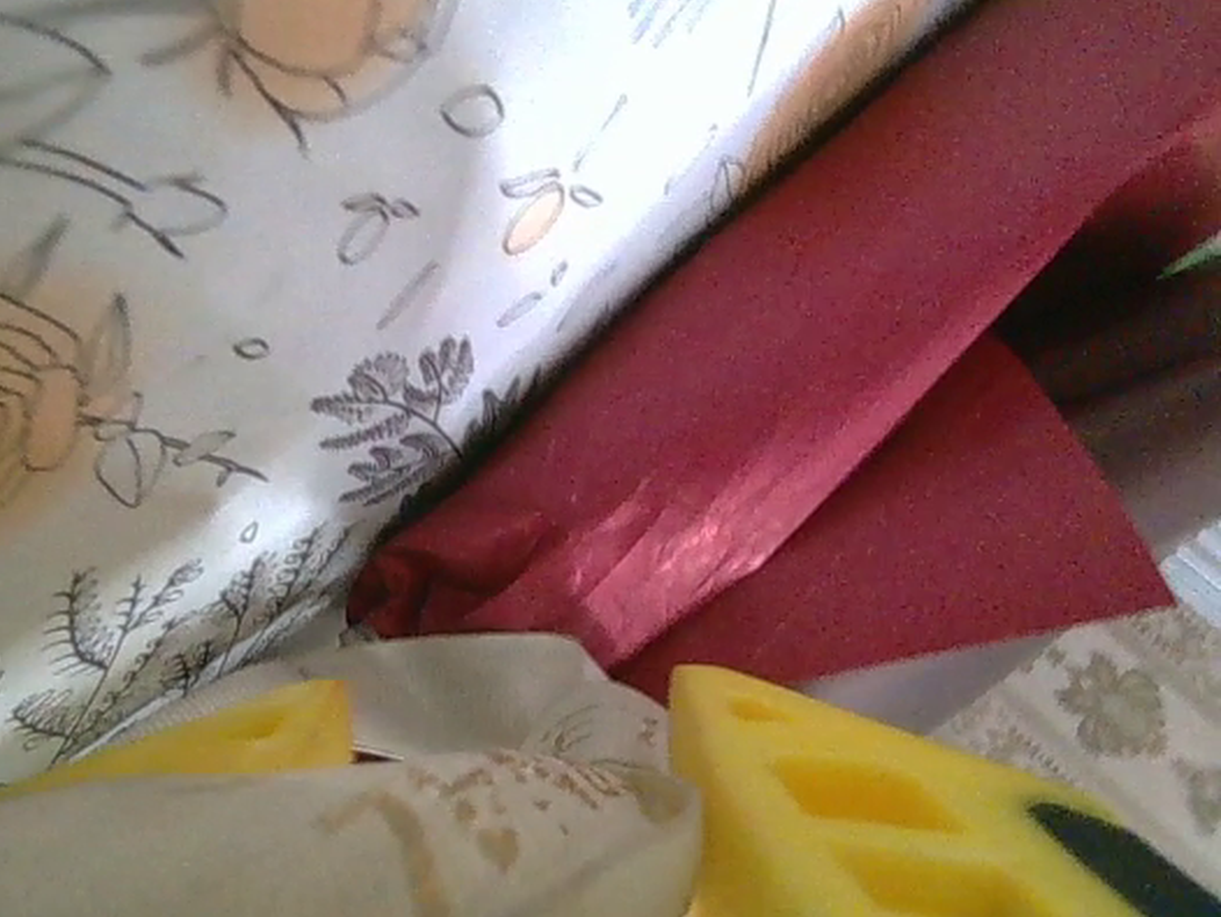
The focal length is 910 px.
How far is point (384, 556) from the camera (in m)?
0.145
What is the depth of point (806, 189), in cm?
15.5
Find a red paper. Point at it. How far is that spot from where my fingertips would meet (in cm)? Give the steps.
Where the fingertips would meet: at (503, 715), depth: about 9.4 cm
Red paper: at (734, 400), depth: about 13.7 cm
Forward = object depth - fingertip depth = 13.7 - 9.4 = 4.3 cm
Right of the fingertips: about 3.6 cm
Down from the fingertips: about -3.2 cm
Straight-line distance = sqrt(forward^2 + right^2 + down^2) = sqrt(4.3^2 + 3.6^2 + (-3.2)^2) = 6.5 cm
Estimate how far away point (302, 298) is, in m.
0.078
